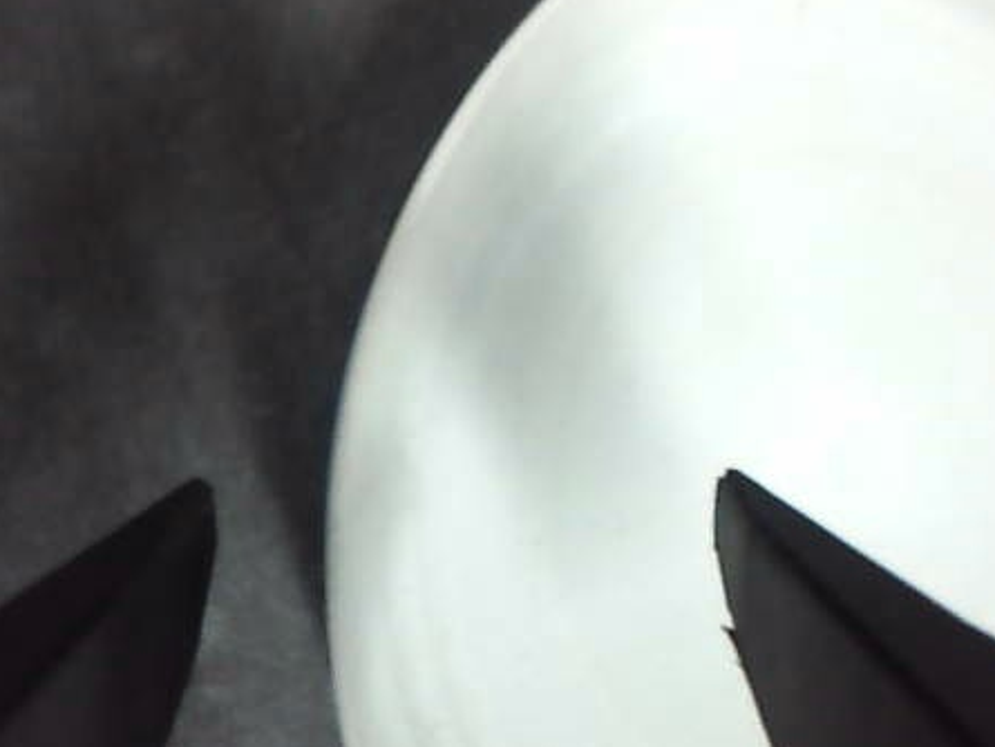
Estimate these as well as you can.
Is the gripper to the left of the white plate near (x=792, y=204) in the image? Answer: yep
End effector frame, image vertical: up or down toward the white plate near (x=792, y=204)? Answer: Looks like up.
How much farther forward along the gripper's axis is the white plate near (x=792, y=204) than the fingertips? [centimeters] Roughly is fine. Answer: Roughly 8cm.
